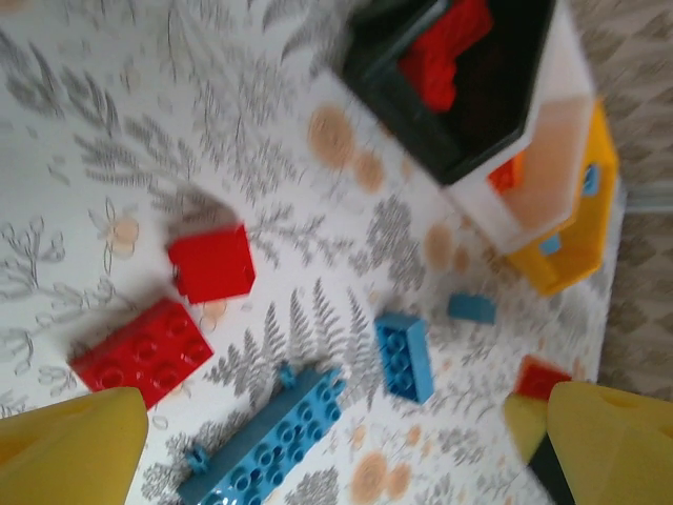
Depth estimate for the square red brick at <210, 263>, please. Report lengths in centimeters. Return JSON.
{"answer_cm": 18.8}
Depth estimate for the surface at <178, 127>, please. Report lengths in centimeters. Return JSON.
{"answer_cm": 19.6}
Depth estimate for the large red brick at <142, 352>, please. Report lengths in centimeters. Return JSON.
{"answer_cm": 17.0}
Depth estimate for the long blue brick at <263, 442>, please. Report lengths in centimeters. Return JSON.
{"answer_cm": 21.7}
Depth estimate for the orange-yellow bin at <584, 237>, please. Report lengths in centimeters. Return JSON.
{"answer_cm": 46.1}
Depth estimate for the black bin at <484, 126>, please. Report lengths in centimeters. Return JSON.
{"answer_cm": 30.1}
